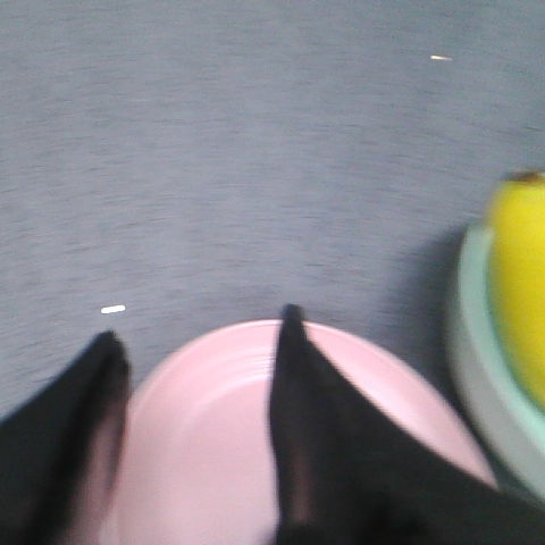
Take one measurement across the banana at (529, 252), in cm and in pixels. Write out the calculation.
True size ≈ 10.9 cm
Edges: (529, 174), (529, 395)
Size in pixels = 395 - 174 = 221 px
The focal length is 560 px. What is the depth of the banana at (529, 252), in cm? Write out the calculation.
Depth = focal length * true size / size in pixels = 560 * 10.9 / 221 = 27.6 cm
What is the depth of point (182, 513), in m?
0.290
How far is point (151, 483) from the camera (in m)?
0.288
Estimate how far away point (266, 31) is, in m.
0.505
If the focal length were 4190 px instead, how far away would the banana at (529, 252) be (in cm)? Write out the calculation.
Depth = focal length * true size / size in pixels = 4190 * 10.9 / 221 = 206.7 cm
